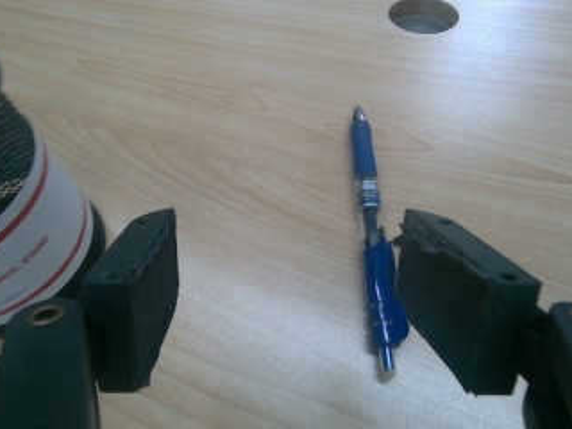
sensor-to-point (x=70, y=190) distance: 6.5in
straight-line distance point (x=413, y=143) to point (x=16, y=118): 7.7in
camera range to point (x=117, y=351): 2.7in
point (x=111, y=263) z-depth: 2.9in
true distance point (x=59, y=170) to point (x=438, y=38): 10.3in
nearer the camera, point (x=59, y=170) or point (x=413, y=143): point (x=59, y=170)
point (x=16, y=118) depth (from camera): 5.3in
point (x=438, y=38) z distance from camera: 11.1in
